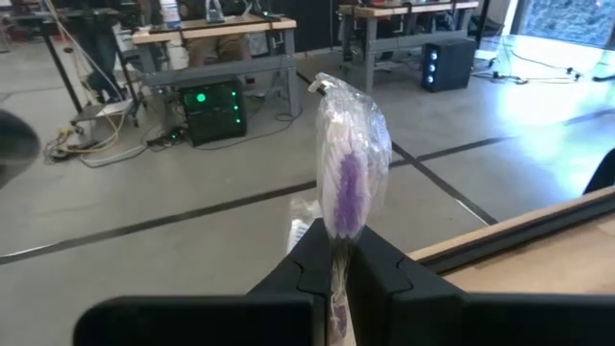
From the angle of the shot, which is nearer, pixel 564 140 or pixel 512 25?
pixel 564 140

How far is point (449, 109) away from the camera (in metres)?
3.123

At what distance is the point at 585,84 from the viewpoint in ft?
11.524

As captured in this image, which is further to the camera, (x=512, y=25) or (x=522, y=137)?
(x=512, y=25)

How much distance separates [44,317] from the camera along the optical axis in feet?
4.449

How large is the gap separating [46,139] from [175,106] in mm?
1300

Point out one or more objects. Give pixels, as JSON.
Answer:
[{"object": "wrapped purple toothbrush", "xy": [346, 178]}]

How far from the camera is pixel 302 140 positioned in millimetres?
2698

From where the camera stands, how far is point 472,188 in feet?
6.502

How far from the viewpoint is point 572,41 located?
423.1 centimetres

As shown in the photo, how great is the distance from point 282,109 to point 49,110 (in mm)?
2709

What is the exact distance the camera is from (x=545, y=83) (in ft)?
11.794

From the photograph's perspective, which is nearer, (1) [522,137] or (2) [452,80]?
(1) [522,137]

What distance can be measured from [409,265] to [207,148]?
2752 mm

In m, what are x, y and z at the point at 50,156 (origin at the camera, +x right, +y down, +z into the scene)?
(-2.247, -0.170, 2.666)

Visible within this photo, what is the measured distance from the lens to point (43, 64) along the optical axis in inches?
186.76

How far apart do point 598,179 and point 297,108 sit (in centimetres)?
283.2

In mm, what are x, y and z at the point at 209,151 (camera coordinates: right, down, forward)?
(-834, -204, 2605)
